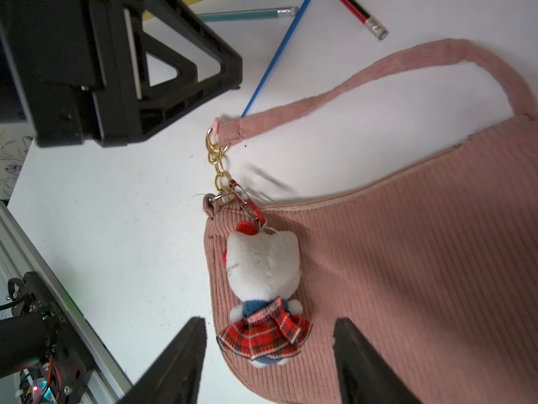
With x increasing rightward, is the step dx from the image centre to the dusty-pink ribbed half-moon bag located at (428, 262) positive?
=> yes
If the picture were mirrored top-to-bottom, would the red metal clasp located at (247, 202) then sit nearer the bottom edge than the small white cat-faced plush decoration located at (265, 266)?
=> yes
